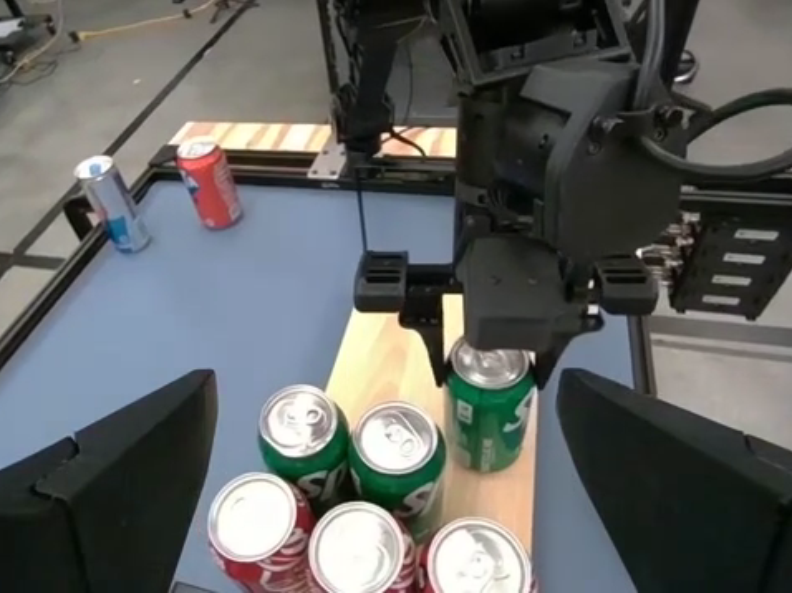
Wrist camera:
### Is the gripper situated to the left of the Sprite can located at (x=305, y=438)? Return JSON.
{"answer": false}

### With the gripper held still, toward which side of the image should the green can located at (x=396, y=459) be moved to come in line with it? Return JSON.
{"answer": "left"}

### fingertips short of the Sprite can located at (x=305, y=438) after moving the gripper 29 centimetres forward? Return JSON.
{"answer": false}

